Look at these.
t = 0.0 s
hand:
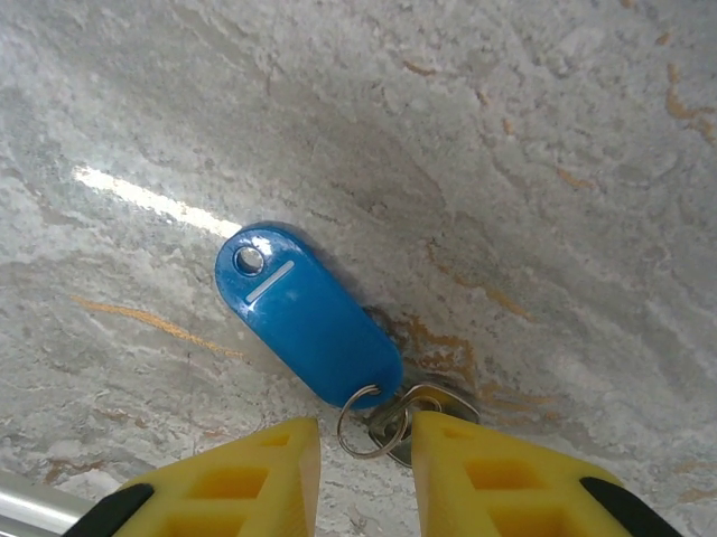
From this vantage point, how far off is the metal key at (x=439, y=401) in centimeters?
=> roughly 10.1 centimetres
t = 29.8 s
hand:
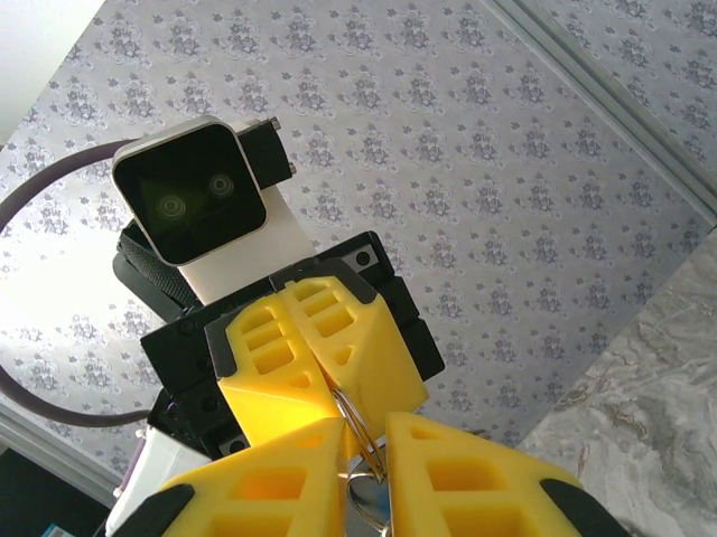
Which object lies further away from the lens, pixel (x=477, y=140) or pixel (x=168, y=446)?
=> pixel (x=477, y=140)
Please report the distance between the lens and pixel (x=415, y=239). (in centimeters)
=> roughly 72.0 centimetres
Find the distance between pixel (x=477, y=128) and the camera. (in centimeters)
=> roughly 69.6 centimetres
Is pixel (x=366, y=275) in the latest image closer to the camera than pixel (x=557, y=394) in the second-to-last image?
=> no
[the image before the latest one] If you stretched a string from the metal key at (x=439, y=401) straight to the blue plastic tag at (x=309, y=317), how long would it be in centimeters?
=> roughly 3.6 centimetres
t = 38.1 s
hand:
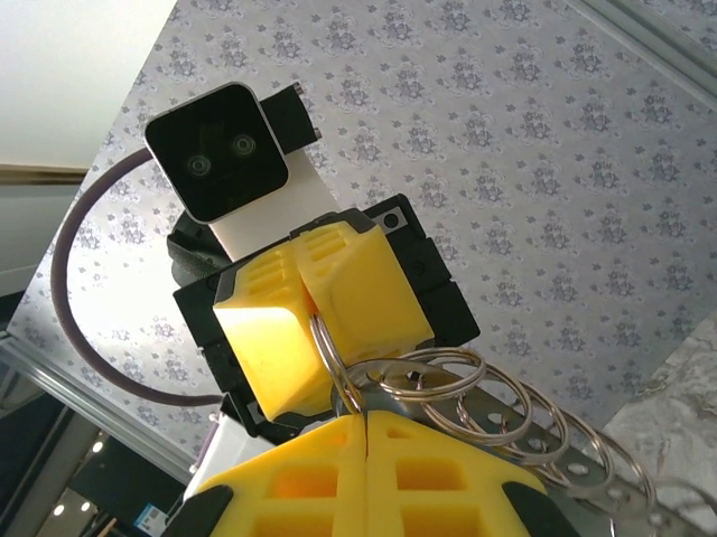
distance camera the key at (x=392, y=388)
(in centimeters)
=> roughly 10.1 centimetres
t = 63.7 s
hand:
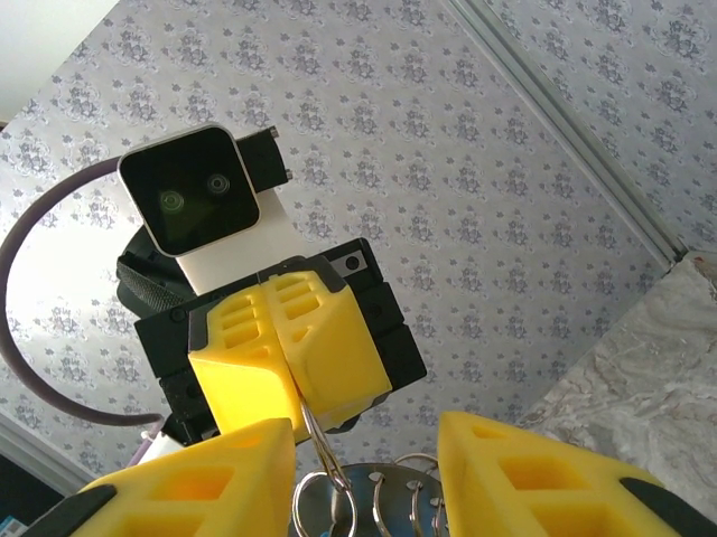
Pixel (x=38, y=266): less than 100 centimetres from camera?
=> yes
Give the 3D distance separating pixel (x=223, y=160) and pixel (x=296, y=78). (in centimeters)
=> roughly 58.9 centimetres
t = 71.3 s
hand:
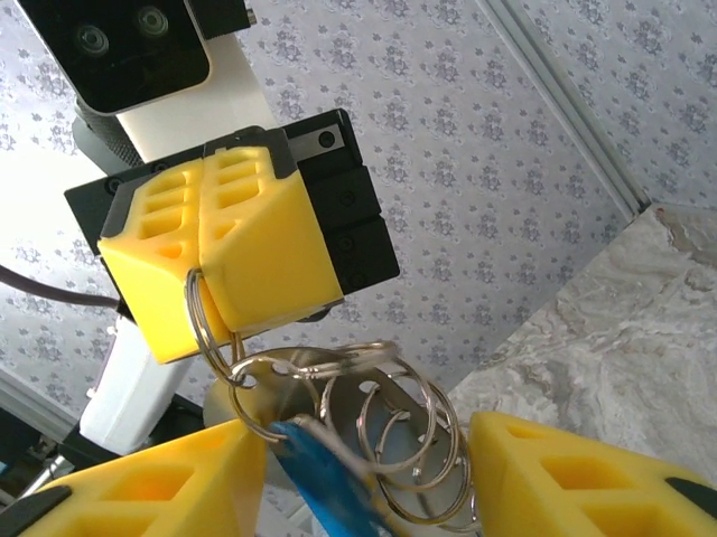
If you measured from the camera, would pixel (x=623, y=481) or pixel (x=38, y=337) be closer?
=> pixel (x=623, y=481)
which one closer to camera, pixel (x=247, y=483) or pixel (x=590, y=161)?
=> pixel (x=247, y=483)
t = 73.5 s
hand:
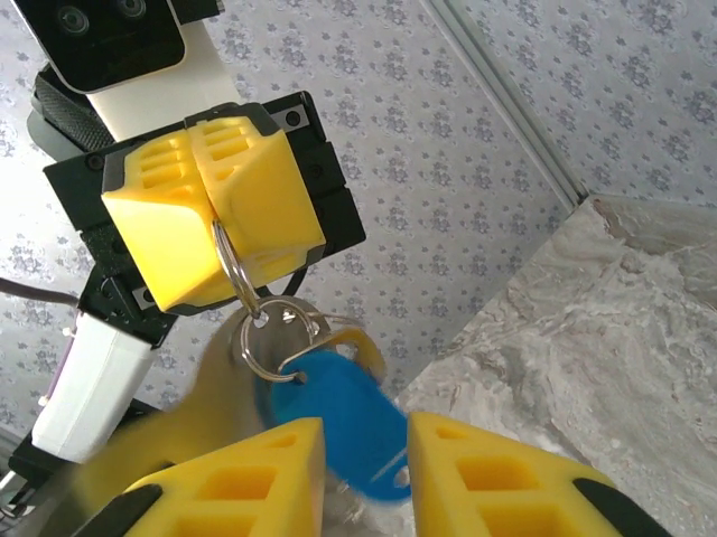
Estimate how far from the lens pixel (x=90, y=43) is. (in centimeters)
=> roughly 14.6 centimetres
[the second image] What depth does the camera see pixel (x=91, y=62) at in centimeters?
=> roughly 64.8 centimetres
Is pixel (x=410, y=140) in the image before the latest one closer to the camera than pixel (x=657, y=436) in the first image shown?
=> no
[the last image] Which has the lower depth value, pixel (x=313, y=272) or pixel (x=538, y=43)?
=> pixel (x=538, y=43)
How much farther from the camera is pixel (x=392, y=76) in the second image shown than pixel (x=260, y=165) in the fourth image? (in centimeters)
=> 50.0 centimetres
